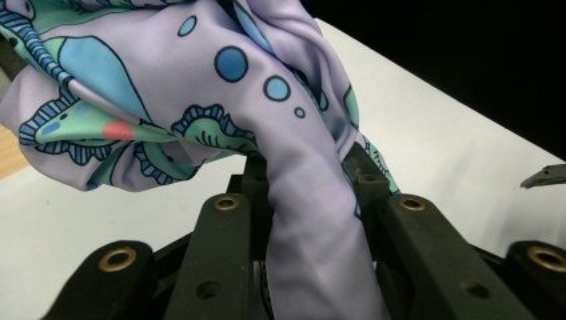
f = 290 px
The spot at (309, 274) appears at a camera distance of 7.1 centimetres.
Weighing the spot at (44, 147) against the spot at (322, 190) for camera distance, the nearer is the spot at (322, 190).
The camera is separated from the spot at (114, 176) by 11.3 centimetres.
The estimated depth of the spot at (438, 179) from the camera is 36.9 centimetres.
